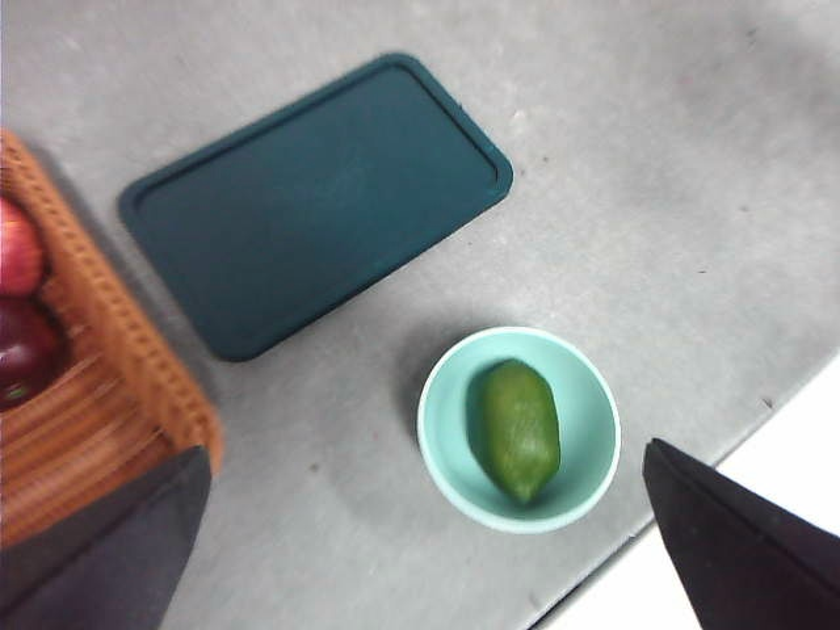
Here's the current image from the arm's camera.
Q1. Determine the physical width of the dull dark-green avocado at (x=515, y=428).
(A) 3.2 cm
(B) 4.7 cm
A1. B

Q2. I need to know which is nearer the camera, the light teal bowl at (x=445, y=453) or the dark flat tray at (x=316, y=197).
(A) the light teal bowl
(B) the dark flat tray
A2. A

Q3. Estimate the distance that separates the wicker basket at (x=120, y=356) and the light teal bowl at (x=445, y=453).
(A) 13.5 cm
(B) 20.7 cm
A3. B

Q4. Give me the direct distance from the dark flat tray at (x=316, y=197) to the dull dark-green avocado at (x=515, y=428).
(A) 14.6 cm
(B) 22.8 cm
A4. B

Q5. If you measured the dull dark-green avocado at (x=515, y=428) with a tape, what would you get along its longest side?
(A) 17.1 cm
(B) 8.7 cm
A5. B

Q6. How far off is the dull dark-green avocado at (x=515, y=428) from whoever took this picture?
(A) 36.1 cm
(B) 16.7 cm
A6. A

